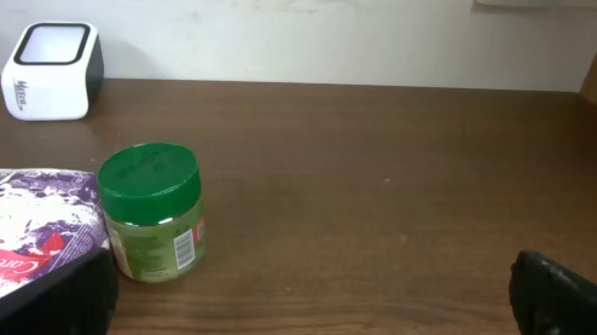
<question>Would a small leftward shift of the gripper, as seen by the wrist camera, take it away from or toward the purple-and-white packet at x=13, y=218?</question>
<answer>toward</answer>
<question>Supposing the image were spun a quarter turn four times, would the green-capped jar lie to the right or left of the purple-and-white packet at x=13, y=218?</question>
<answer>right</answer>
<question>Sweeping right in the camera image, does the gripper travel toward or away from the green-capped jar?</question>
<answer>away from</answer>
